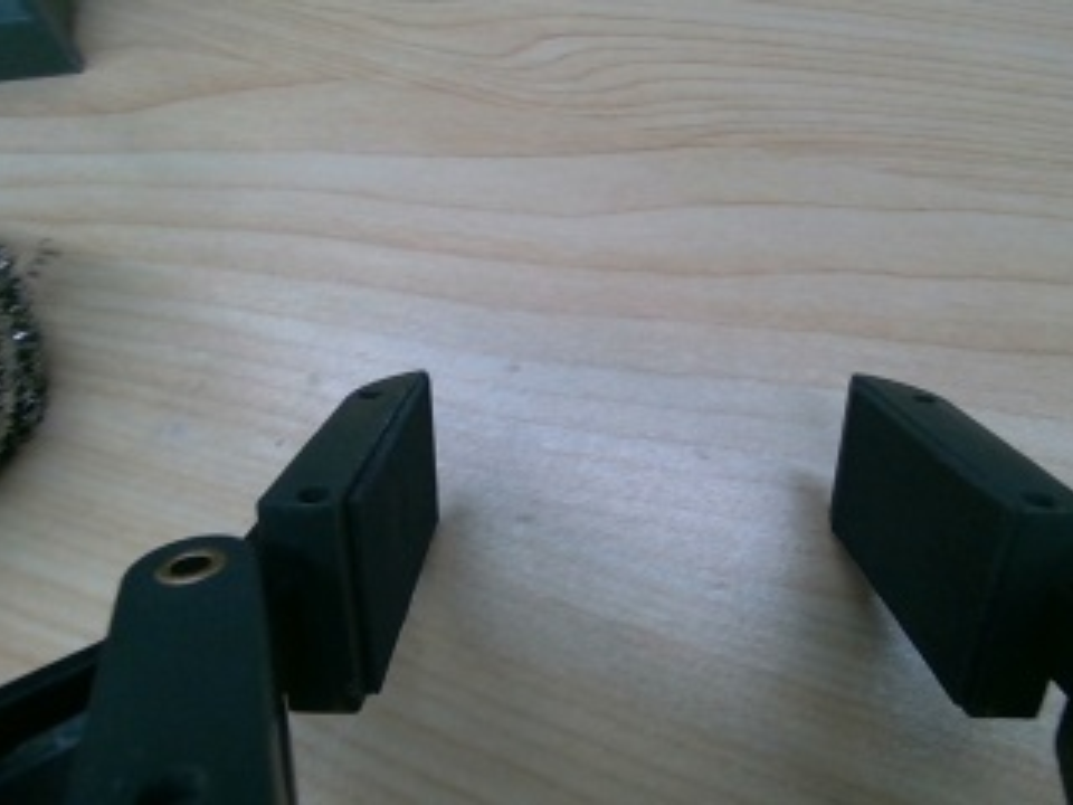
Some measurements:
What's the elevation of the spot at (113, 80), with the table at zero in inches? Measured up from the table, the spot at (113, 80) is at 0.0 inches.
